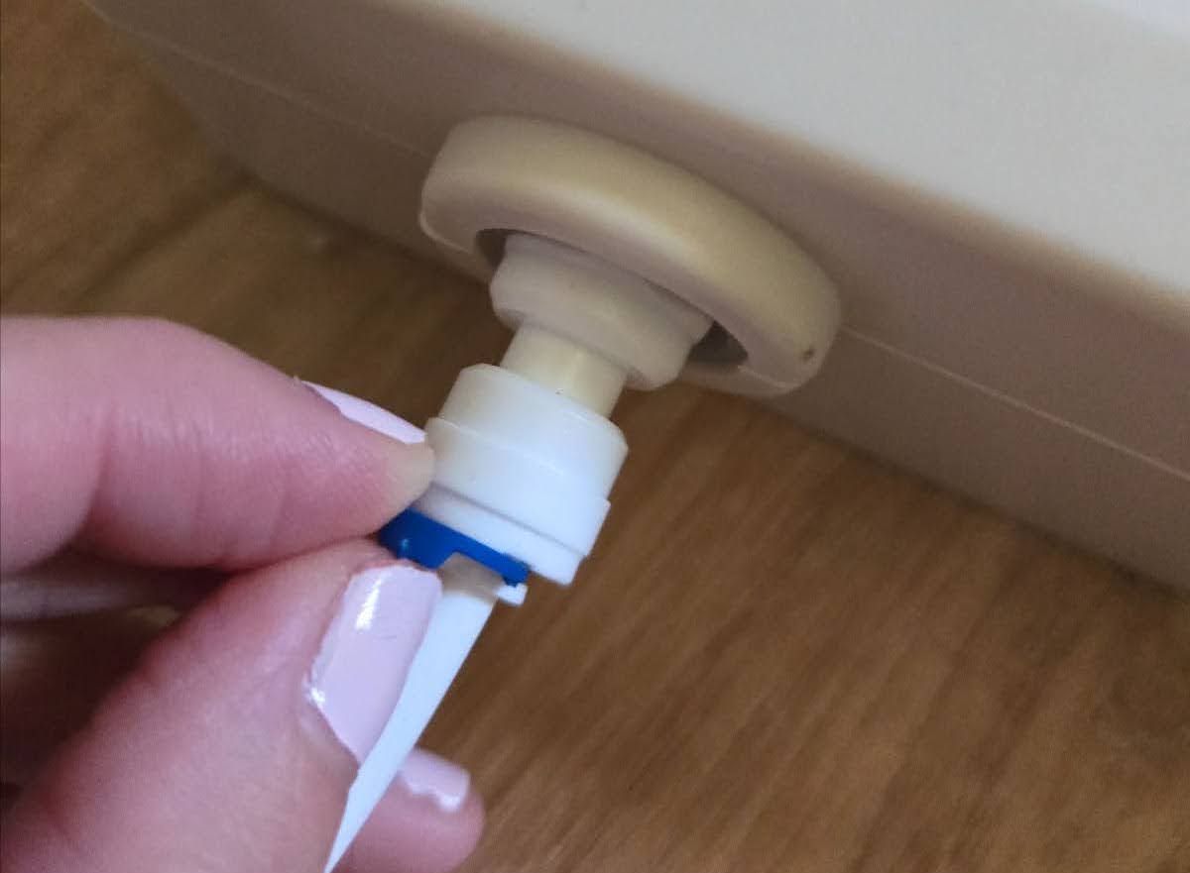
How far does the camera sit from the blue plastic clip at pixel (444, 545) (centimetres)? Round it. Don't use digits. Fifteen centimetres
Which one is more distant from the lens: the spot at pixel (466, 172) or the spot at pixel (990, 30)? The spot at pixel (466, 172)
Say which is more distant from the camera: the white plastic fitting at pixel (552, 403) or the spot at pixel (1156, 632). The spot at pixel (1156, 632)
